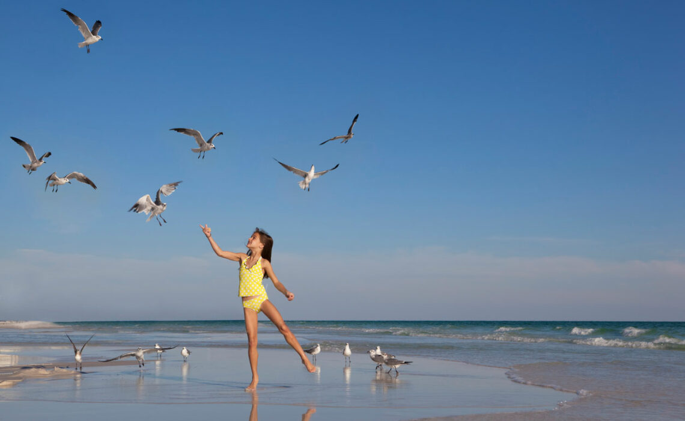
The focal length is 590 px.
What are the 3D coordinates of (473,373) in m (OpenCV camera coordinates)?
(2.30, 2.88, 10.38)

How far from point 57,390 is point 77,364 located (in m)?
3.62

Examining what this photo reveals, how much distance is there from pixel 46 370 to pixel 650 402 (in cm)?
891

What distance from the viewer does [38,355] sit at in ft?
47.9

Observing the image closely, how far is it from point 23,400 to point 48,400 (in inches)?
11.8

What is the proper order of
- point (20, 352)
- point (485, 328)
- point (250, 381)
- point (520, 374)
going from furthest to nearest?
point (485, 328) > point (20, 352) > point (520, 374) > point (250, 381)

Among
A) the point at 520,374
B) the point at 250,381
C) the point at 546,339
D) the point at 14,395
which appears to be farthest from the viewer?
the point at 546,339

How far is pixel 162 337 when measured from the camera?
95.5 ft

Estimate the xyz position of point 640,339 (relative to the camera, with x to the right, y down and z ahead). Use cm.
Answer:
(1505, 650, 2970)

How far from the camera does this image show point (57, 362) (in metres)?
11.9

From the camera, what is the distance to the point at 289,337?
25.0 ft

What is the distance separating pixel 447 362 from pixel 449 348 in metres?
5.93

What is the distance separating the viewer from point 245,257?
756 centimetres

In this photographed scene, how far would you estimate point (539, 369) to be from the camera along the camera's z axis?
1157 cm

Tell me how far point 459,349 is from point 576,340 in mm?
12811

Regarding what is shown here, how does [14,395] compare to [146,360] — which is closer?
[14,395]

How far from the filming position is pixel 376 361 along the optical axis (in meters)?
10.3

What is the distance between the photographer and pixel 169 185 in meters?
11.7

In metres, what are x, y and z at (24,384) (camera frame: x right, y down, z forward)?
(-4.36, 2.39, 8.09)

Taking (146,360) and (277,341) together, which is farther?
(277,341)

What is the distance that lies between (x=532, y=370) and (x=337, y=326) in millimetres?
53303

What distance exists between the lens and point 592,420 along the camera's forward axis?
236 inches

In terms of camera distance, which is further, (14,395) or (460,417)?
(14,395)
